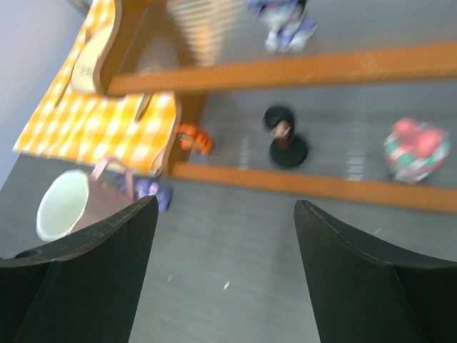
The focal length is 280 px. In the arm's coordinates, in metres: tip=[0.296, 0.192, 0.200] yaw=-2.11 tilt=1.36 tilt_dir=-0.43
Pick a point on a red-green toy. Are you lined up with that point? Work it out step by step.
Red-green toy: pixel (415, 150)
Going straight down, the gripper lands at: (300, 256)
Offset right in the image ~ 0.115 m
Offset up in the image ~ 0.062 m
Image right, in the arm's axes = (cos(yaw), sin(yaw)) = (cos(-2.11), sin(-2.11)) = (-0.513, -0.858)
Image up, in the arm's axes = (-sin(yaw), cos(yaw)) = (0.858, -0.513)
Move = offset right * image right + offset up * image up = 0.115 * (-0.513, -0.858) + 0.062 * (0.858, -0.513) = (-0.006, -0.130) m
Target = tip + move = (0.296, 0.192) + (-0.006, -0.130) = (0.290, 0.062) m
Length of the move = sqrt((-0.006)**2 + (-0.130)**2) = 0.130 m
Lined up (within 0.02 m)? 0.130 >= 0.02, so no
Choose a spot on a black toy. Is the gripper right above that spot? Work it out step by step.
Black toy: pixel (284, 139)
Going straight down, the gripper lands at: (300, 256)
Offset right in the image ~ 0.004 m
Offset up in the image ~ 0.120 m
Image right, in the arm's axes = (cos(yaw), sin(yaw)) = (cos(-2.11), sin(-2.11)) = (-0.513, -0.858)
Image up, in the arm's axes = (-sin(yaw), cos(yaw)) = (0.858, -0.513)
Move = offset right * image right + offset up * image up = 0.004 * (-0.513, -0.858) + 0.120 * (0.858, -0.513) = (0.101, -0.065) m
Target = tip + move = (0.296, 0.192) + (0.101, -0.065) = (0.397, 0.127) m
Length of the move = sqrt(0.101**2 + (-0.065)**2) = 0.120 m
Lined up (within 0.02 m)? 0.120 >= 0.02, so no
